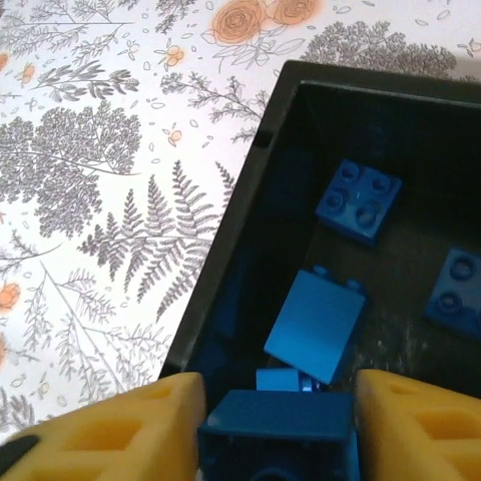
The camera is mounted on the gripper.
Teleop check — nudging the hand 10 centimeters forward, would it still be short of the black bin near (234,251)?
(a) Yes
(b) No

b

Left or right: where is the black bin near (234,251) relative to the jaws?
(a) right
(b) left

b

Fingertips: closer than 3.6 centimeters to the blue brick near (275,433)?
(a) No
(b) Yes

b

